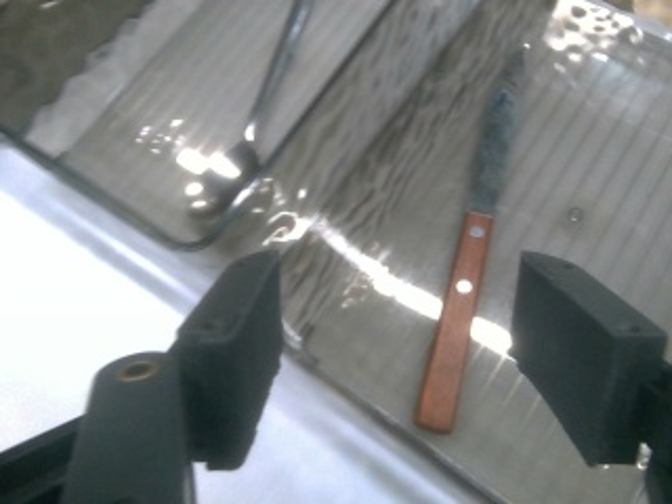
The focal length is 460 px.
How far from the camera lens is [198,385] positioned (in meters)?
0.069

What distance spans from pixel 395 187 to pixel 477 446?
11.5 cm

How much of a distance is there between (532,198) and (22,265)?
263 millimetres

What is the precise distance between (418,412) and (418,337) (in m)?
0.033

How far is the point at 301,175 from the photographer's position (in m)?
0.183

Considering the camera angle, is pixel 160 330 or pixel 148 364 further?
pixel 160 330

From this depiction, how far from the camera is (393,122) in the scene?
15.8cm

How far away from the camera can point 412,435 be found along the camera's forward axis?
190 mm

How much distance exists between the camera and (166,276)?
0.232 m

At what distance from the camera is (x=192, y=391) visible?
0.070m

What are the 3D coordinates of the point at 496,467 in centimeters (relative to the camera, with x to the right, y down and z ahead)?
(6.6, 8.8, 18.3)

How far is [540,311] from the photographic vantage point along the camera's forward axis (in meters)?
0.087

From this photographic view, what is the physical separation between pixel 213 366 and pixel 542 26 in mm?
274

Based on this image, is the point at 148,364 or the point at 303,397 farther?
the point at 303,397

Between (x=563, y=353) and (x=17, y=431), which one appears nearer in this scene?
(x=563, y=353)

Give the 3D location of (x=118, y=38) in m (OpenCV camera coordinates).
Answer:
(-0.121, -0.119, 0.260)

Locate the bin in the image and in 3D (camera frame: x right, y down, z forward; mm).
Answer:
(649,190), at (153, -30, 215)

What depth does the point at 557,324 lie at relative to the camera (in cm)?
8.2
